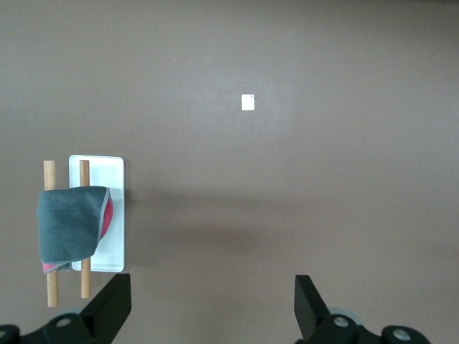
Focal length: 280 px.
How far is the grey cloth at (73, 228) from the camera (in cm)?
45.6
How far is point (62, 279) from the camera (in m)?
0.579
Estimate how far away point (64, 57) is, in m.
0.523
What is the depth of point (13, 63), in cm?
52.3
